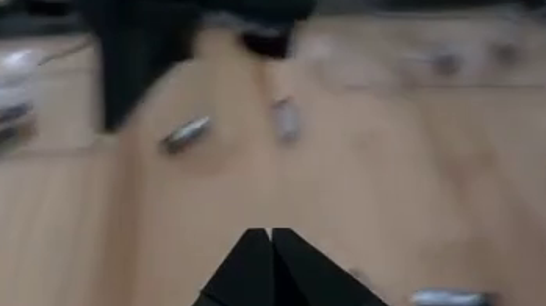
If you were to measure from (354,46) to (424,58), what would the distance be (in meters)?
0.076

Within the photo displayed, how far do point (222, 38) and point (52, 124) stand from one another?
0.739ft

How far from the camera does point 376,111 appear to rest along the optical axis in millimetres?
489

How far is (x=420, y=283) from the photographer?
34.7 centimetres

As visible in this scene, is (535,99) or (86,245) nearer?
(86,245)

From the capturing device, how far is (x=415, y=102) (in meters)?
0.502

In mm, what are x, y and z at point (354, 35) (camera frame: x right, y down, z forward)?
(92, -135, 596)

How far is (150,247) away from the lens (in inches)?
14.35

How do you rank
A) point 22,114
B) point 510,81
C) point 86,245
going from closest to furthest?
point 86,245 < point 22,114 < point 510,81

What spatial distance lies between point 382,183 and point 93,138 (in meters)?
0.260

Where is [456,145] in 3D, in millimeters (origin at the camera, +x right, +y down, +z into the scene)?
(156, -6, 453)

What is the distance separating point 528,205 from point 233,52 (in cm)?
32.9

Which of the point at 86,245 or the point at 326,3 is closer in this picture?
the point at 86,245

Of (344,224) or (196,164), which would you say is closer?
(344,224)

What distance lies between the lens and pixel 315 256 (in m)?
0.089

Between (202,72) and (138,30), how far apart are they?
26.2 centimetres

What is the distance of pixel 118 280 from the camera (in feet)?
1.124

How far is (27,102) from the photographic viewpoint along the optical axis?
1.629 ft

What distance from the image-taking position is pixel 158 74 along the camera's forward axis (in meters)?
0.306

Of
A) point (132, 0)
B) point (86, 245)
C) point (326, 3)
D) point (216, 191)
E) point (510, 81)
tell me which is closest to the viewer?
point (132, 0)

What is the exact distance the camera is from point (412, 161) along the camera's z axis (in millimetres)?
439

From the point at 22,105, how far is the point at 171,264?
0.259m

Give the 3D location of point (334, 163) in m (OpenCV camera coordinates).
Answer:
(0.050, 0.009, 0.436)
